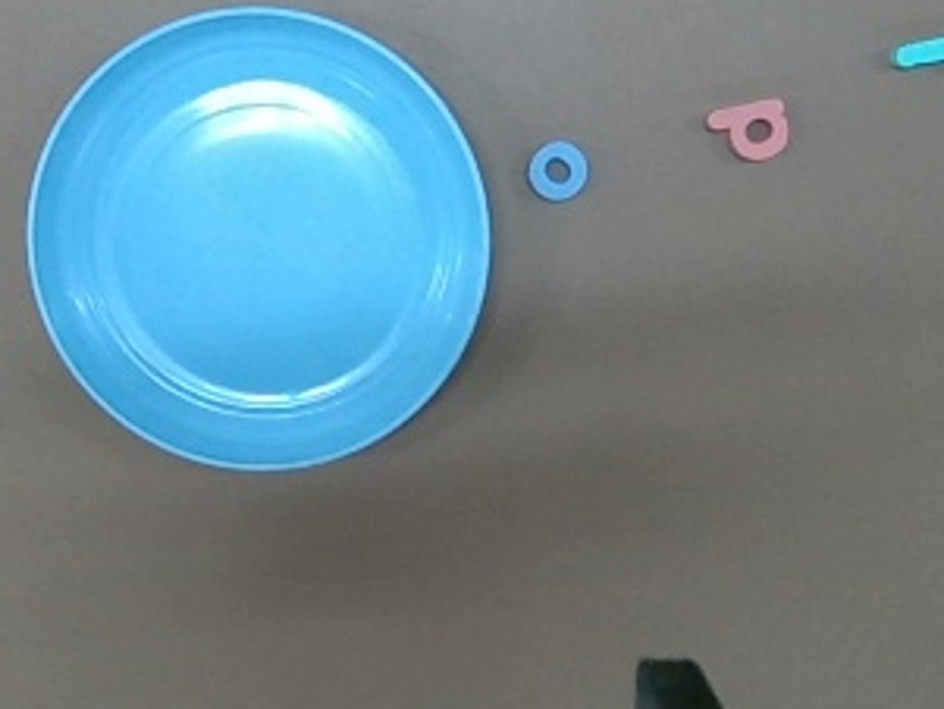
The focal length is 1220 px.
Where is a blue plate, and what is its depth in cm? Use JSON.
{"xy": [261, 199], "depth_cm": 53.3}
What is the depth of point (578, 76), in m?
0.52
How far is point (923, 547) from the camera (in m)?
0.54
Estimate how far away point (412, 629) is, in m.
0.55
